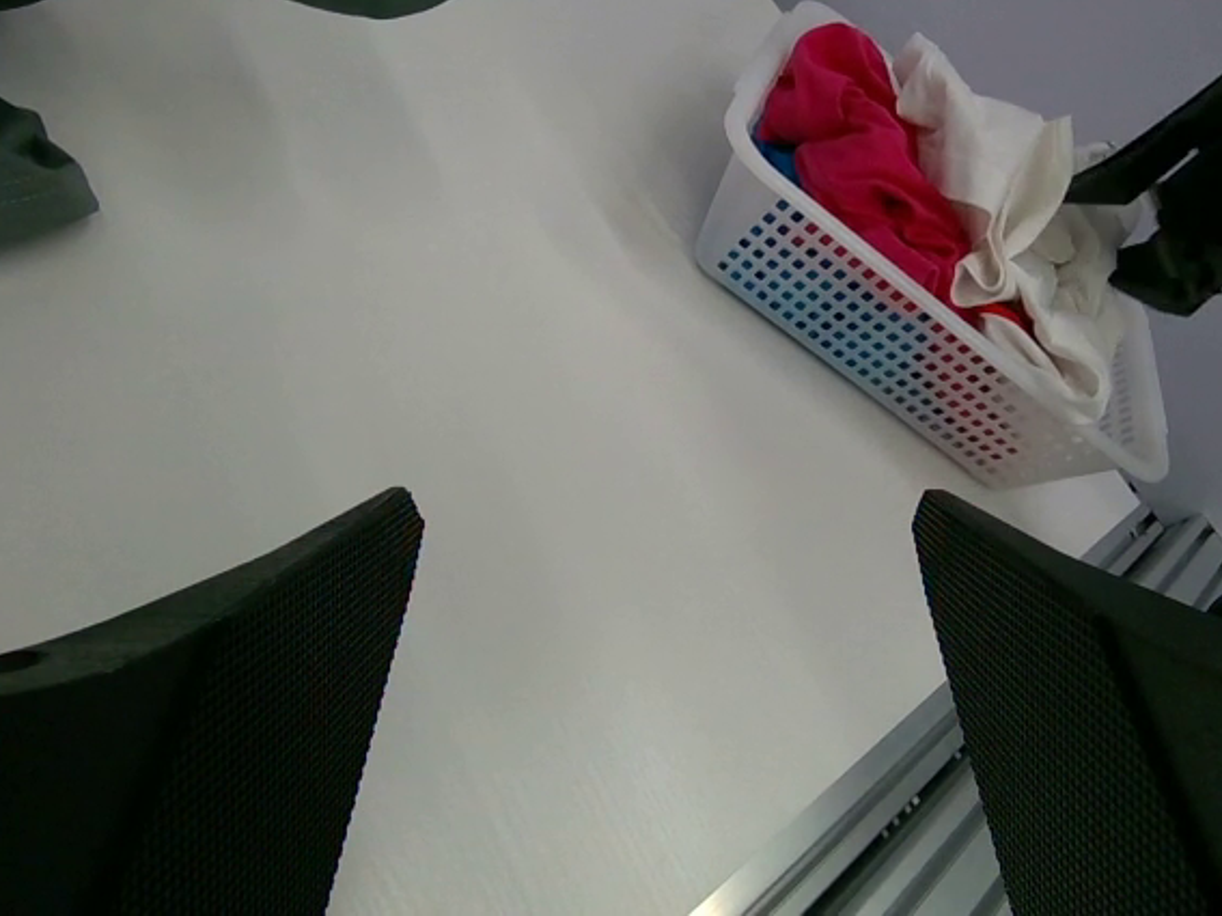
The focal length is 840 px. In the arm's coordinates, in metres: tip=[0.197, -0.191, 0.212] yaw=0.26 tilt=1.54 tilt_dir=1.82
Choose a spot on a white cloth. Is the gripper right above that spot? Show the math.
White cloth: at (1003, 162)
Where the gripper would land: (359, 779)
Error right in the image ≈ 0.246 m
Error up in the image ≈ 0.338 m
Image right, in the arm's axes = (cos(yaw), sin(yaw)) = (cos(0.26), sin(0.26)) = (0.966, 0.257)
Image up, in the arm's axes = (-sin(yaw), cos(yaw)) = (-0.257, 0.966)
Move = error right · image right + error up · image up = 0.246 · (0.966, 0.257) + 0.338 · (-0.257, 0.966) = (0.151, 0.390) m
New position = tip + move = (0.197, -0.191) + (0.151, 0.390) = (0.348, 0.199) m
Distance to move = √(0.151² + 0.390²) = 0.418 m
Lined up (within 0.02 m)? 0.418 ≥ 0.02, so no
